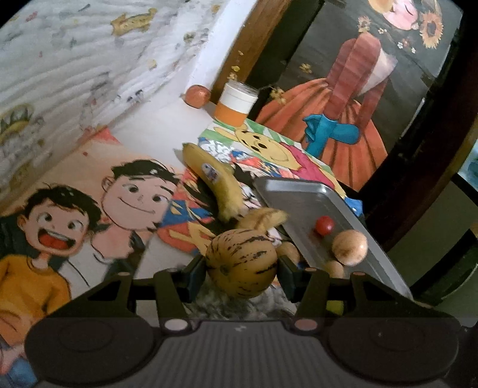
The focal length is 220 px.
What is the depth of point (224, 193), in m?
0.24
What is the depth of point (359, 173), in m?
0.91
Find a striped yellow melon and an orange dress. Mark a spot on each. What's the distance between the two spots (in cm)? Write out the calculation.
Striped yellow melon: pixel (241, 258), depth ≈ 13.1 cm
Orange dress: pixel (331, 95), depth ≈ 72.0 cm
Difference across the image ≈ 57.6 cm
Depth difference = 72.0 - 13.1 = 58.9 cm
Distance = √(difference across the image² + depth difference²) = √(57.6² + 58.9²) = 82.4 cm
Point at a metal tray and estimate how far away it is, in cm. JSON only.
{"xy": [306, 200], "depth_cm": 37.7}
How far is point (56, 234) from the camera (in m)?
0.13
